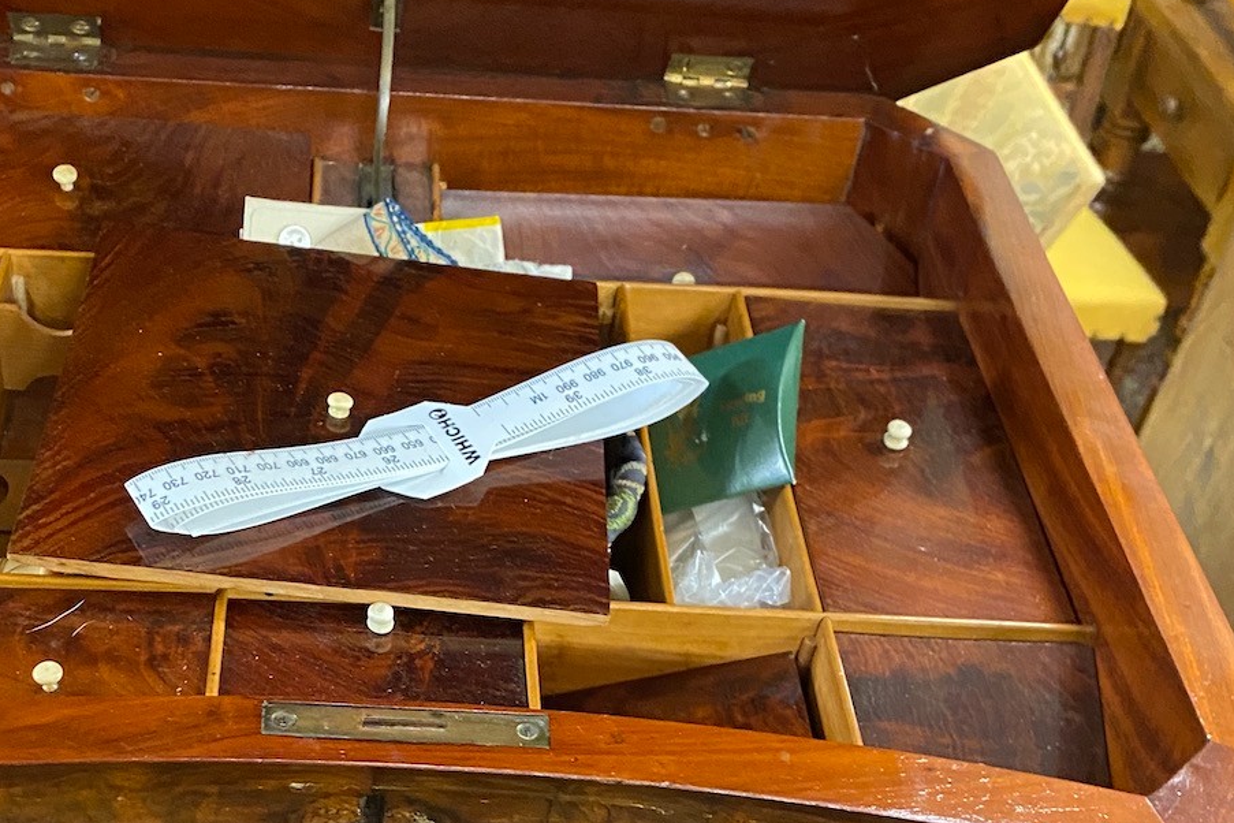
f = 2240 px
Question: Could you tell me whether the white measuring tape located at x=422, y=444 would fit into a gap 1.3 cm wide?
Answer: No.

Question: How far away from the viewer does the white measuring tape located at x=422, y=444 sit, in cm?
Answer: 73.6

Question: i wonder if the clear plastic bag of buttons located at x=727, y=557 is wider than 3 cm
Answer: Yes.

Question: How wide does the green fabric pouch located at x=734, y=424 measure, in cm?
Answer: 5.2

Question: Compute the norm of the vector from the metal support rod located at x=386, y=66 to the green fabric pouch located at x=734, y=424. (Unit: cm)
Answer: 19.4

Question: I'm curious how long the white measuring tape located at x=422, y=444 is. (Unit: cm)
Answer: 18.9

